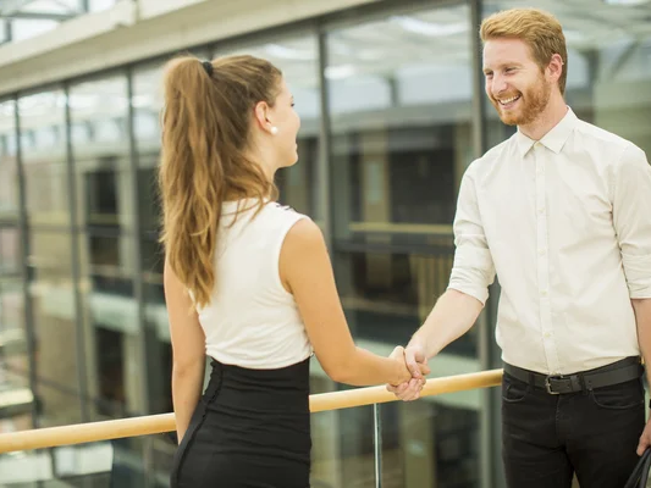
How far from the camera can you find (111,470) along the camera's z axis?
233cm

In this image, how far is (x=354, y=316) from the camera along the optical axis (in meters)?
6.53

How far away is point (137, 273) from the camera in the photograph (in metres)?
9.00

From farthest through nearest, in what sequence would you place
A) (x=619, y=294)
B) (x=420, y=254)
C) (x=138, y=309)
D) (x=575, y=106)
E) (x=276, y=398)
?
(x=138, y=309), (x=420, y=254), (x=575, y=106), (x=619, y=294), (x=276, y=398)

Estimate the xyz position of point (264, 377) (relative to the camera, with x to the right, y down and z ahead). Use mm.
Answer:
(-113, 247, 1551)

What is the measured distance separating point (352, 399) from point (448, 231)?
349 centimetres

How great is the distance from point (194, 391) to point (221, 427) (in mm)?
153

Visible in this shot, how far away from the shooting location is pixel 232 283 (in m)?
1.53

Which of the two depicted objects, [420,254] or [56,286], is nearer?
[420,254]

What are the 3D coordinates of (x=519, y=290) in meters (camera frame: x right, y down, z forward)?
(0.48, 0.12, 2.09)

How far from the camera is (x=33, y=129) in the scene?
10793 mm

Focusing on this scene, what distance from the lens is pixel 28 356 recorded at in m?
11.1

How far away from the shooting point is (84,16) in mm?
8145

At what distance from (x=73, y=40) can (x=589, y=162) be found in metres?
7.35

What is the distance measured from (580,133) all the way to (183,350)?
1.11 m

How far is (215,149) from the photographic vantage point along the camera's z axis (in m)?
1.52

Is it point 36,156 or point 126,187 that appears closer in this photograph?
point 126,187

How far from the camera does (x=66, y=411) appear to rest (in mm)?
10399

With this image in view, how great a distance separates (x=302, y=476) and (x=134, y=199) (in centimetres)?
768

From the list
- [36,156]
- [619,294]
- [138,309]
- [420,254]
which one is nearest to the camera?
[619,294]

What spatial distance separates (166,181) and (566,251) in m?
1.00

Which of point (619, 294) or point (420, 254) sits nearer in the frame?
point (619, 294)

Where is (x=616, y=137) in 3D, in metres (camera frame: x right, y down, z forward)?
(0.70, -0.26, 2.00)
